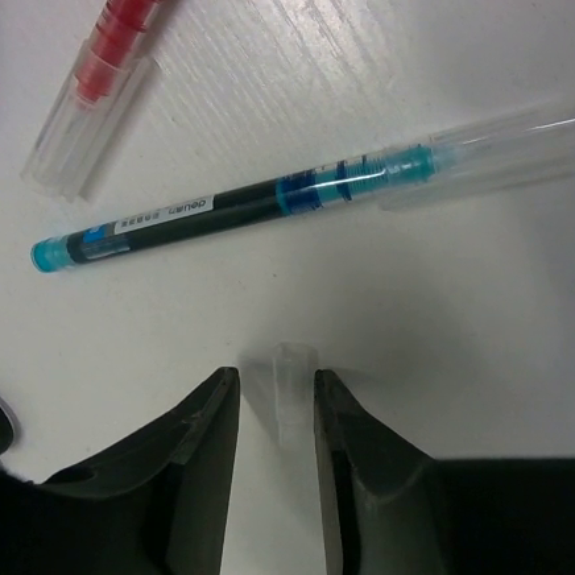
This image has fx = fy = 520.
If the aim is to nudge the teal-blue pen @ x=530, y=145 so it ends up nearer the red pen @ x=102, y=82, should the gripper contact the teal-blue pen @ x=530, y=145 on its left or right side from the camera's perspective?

right

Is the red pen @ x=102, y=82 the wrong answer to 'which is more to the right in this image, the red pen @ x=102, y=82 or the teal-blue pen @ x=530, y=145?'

yes

